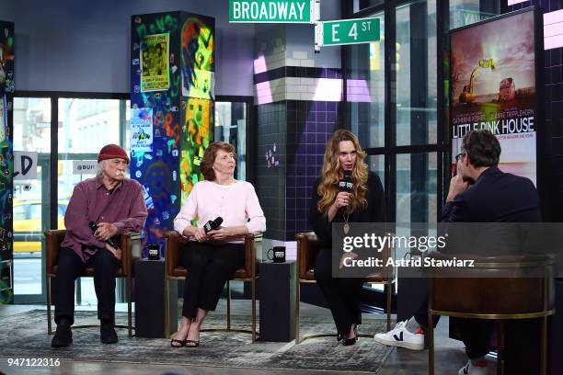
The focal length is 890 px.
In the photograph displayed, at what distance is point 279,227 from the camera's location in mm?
8344

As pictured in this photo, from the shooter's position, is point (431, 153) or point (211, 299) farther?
point (431, 153)

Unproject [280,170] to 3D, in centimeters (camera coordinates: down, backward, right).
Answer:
(-16, -833, -1)

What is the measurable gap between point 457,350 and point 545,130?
1.47 meters

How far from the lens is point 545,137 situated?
17.0 feet

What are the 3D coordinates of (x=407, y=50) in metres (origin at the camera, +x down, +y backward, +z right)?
(-1.16, -7.55, 1.07)

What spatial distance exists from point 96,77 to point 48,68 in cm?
45

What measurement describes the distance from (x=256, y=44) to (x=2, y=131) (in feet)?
8.38

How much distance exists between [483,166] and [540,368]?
0.99 meters

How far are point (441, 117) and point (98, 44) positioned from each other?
3.39 m

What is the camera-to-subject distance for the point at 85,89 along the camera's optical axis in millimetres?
8445

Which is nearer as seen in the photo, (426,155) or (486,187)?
(486,187)

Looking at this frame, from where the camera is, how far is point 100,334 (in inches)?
236

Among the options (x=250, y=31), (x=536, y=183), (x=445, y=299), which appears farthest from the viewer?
(x=250, y=31)

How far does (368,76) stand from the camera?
26.8 ft

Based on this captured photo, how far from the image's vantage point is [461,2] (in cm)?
684

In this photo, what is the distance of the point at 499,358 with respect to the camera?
4336 millimetres

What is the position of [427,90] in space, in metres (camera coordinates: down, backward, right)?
(-0.79, -7.29, 1.19)

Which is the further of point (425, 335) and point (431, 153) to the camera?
point (431, 153)

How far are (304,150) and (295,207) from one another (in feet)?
1.76

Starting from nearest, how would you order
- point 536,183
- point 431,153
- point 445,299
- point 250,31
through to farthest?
point 445,299, point 536,183, point 431,153, point 250,31

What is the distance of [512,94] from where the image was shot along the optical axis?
5414 mm

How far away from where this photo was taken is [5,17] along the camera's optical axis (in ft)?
27.1
